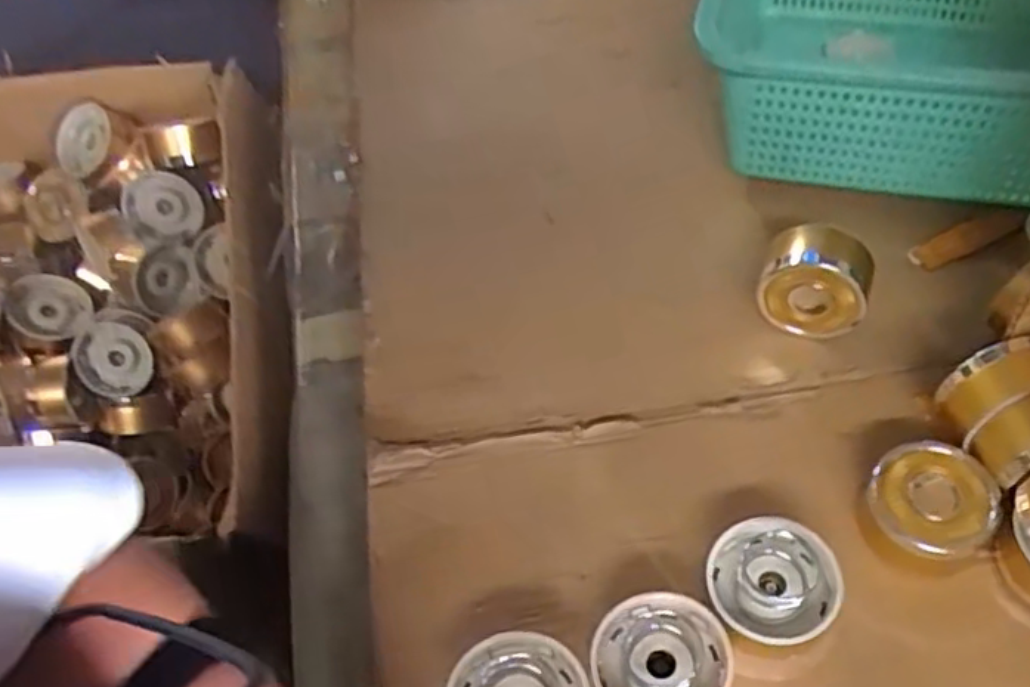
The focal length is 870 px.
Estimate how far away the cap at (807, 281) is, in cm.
53.5
